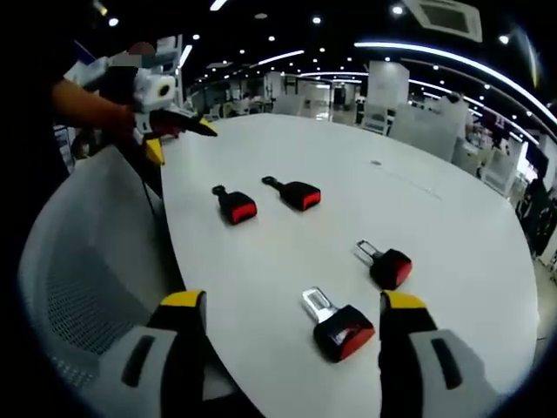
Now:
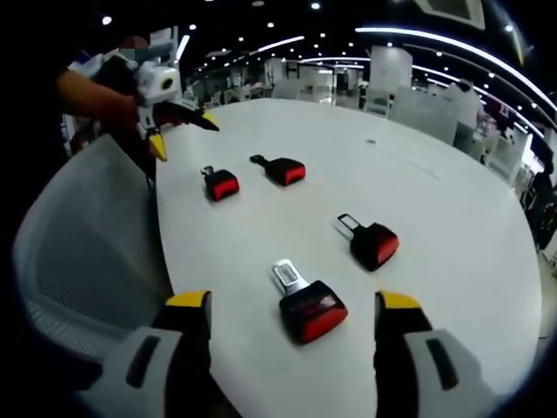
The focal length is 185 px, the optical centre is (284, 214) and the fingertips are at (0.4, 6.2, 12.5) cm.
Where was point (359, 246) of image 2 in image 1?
[378, 271]
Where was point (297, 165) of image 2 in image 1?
[313, 189]
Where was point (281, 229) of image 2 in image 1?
[304, 256]
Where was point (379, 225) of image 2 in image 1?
[395, 251]
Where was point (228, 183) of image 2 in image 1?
[246, 207]
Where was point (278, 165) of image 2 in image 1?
[294, 189]
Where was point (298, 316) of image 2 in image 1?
[332, 338]
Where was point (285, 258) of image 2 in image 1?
[313, 286]
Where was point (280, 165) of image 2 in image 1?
[296, 190]
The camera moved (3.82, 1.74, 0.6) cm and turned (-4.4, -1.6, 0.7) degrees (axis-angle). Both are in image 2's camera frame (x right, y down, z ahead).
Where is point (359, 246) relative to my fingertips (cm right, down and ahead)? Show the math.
Match in image 1: (378, 271)
Lens distortion: too large to triangulate
Estimated depth ≈ 19.5 cm
Right of the camera ≈ 8.5 cm
Down from the camera ≈ 3.7 cm
Offset = (right, down, depth) - fingertips = (8.5, 3.7, 19.5) - (0.4, 6.2, 12.5) = (8.1, -2.5, 7.0) cm
Would the fingertips close on that exact spot? no
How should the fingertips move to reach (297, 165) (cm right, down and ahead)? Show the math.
Match in image 1: (313, 189)
Lens distortion: small
Without the rotation = (313, 189) rotated by (4.4, 1.6, -0.7) degrees = (318, 174)
Shift in x = 318 - 297 = 21 px
Pixels from centre = 318 - 284 = 34 px
Depth = (focal length · move right - pixels from centre · move ahead) / shift = (185 · 3.82 - 34 · 0.6) / 21 = (706.7 - 20.4) / 21 = 686.3 / 21 = 32.7 cm
Right of the camera ≈ 2.3 cm
Down from the camera ≈ -8.9 cm
Offset = (right, down, depth) - fingertips = (2.3, -8.9, 32.7) - (0.4, 6.2, 12.5) = (1.9, -15.1, 20.2) cm
Would the fingertips close on that exact spot? no
